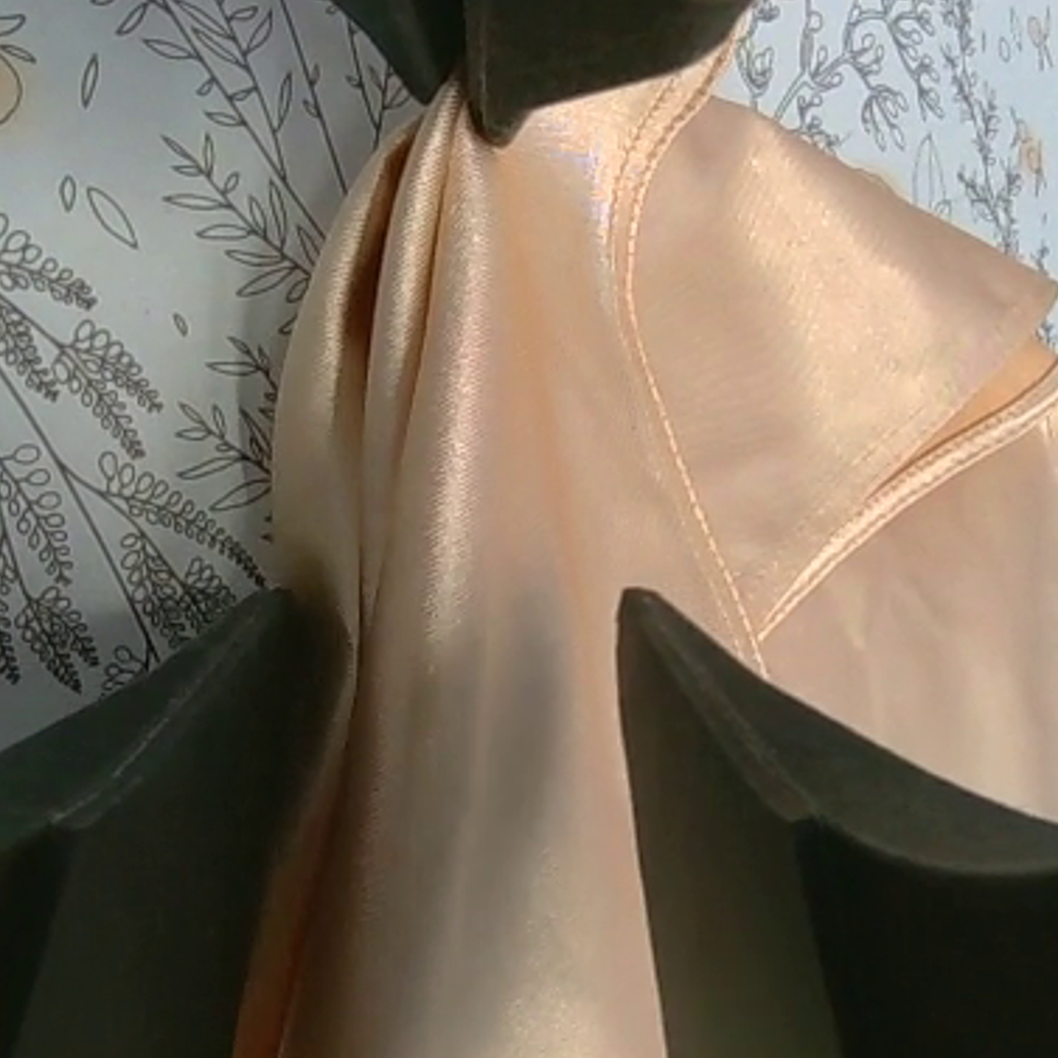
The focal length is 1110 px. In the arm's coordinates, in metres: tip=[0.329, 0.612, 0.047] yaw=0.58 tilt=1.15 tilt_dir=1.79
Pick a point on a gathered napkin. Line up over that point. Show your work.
Gathered napkin: pixel (517, 489)
Going straight down, the gripper lands at: (451, 614)
Gap right in the image ≈ 0.010 m
Gap up in the image ≈ 0.017 m
Image right, in the arm's axes = (cos(yaw), sin(yaw)) = (cos(0.58), sin(0.58)) = (0.836, 0.548)
Image up, in the arm's axes = (-sin(yaw), cos(yaw)) = (-0.548, 0.836)
Move = gap right × image right + gap up × image up = 0.010 × (0.836, 0.548) + 0.017 × (-0.548, 0.836) = (-0.001, 0.020) m
New position = tip + move = (0.329, 0.612) + (-0.001, 0.020) = (0.328, 0.632) m
Distance to move = √((-0.001)² + 0.020²) = 0.02002 m
Lined up already (within 0.02 m)? 0.02002 ≥ 0.02, so no
